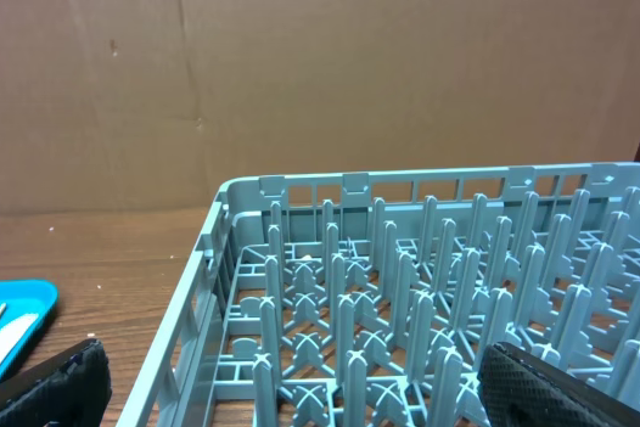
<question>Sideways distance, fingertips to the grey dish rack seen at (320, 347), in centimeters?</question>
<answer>2.1 centimeters right</answer>
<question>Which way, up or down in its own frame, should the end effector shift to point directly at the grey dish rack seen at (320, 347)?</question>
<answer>down</answer>
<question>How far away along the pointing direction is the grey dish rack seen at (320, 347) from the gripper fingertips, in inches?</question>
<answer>about 7.3 inches</answer>
